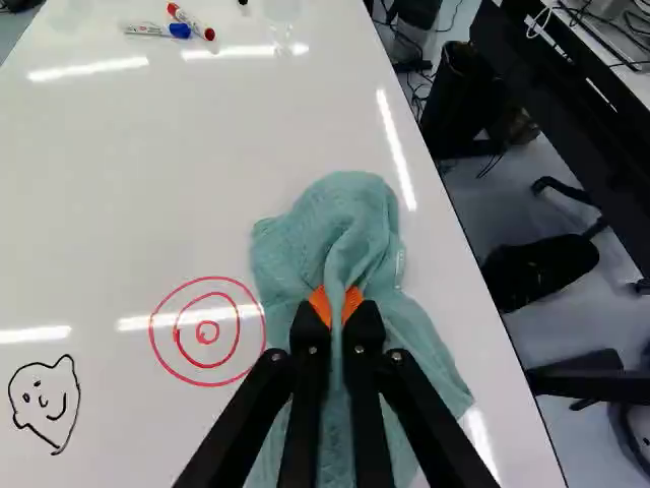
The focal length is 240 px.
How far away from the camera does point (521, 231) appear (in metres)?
1.17

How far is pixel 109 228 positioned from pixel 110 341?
0.11m

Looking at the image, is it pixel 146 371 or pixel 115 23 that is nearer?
pixel 146 371

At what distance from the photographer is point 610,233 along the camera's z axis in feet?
3.88

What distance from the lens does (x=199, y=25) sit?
36.3cm

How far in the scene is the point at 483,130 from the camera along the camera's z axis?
1.38 metres

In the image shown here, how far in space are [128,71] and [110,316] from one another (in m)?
0.35

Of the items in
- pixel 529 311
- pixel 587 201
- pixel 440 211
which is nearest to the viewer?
pixel 440 211

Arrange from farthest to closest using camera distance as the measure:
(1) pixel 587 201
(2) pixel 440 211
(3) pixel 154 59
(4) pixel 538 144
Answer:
(4) pixel 538 144 > (1) pixel 587 201 > (3) pixel 154 59 > (2) pixel 440 211

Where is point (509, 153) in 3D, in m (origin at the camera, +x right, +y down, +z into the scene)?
(0.990, -0.567, 1.357)

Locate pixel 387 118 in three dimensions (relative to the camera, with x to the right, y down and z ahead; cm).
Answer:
(6.9, -17.3, 31.0)

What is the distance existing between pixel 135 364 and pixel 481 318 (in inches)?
11.50

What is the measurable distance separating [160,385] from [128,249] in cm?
13.0

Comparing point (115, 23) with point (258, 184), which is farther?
point (115, 23)

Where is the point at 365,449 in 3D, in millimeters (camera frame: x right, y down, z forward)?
(11, 69, 85)

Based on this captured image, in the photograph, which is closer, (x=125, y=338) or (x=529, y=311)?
(x=125, y=338)

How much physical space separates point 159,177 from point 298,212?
174 mm

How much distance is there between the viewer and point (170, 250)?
9.07 inches

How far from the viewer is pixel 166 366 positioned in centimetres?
19.1

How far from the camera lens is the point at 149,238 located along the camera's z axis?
23.5 cm

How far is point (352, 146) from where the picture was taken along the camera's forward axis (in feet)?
0.95

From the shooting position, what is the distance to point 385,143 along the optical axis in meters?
0.29

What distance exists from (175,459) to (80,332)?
0.431ft
